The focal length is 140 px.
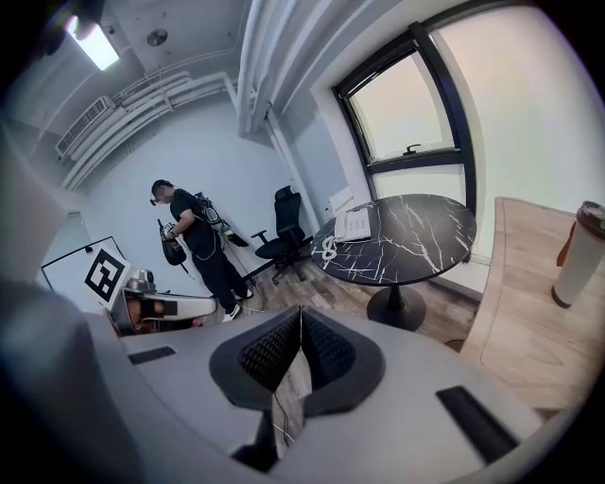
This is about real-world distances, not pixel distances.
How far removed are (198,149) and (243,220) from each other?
1181 mm

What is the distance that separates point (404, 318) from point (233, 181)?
2.346 m

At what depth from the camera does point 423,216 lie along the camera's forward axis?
1.744 feet

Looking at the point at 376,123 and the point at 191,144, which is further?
the point at 191,144

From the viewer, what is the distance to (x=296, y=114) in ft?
4.211

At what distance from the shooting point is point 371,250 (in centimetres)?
51.2

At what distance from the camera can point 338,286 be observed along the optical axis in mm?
1372

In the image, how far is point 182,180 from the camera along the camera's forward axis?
1477 millimetres

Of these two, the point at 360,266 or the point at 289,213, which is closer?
the point at 360,266

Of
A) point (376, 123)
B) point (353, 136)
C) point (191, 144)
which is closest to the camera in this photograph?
point (376, 123)

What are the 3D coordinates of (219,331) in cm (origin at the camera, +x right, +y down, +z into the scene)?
(-4.5, 4.9, 6.3)

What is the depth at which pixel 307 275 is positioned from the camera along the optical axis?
5.615ft

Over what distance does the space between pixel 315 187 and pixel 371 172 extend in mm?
756

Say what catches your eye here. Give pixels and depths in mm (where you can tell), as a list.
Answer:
- round table (416,241): 439 mm
- person (194,236)
- phone (353,225): 659 mm

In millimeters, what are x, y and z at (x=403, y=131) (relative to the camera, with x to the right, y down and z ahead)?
(779, -851, 826)

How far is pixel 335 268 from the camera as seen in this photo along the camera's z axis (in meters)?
0.516

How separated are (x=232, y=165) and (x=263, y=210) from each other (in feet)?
2.516

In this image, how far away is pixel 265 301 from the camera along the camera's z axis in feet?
5.196
